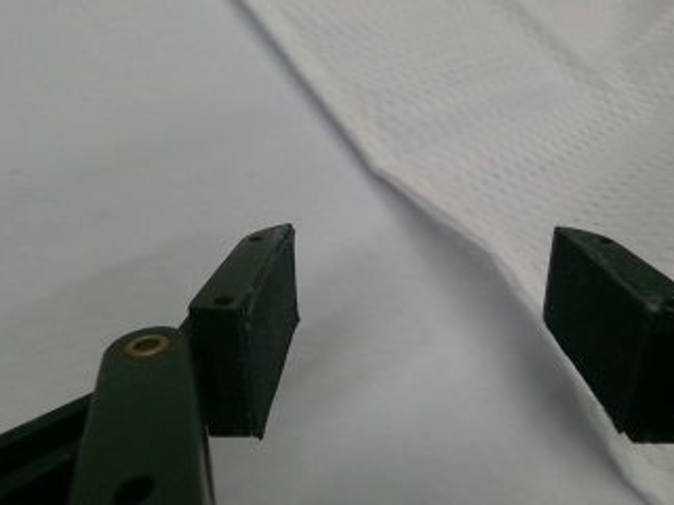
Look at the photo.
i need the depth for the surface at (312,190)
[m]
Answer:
0.166 meters.
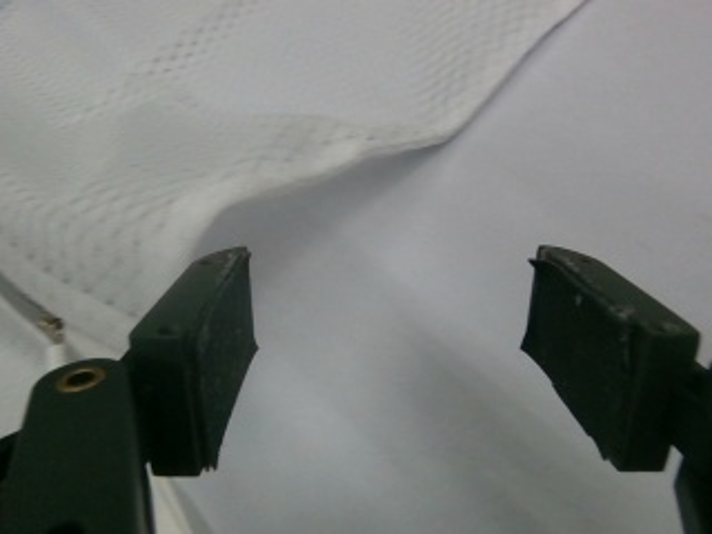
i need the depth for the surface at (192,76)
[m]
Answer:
0.224 meters.
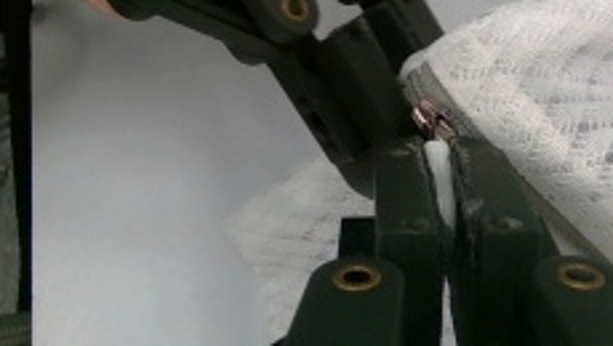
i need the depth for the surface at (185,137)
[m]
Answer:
0.205 meters.
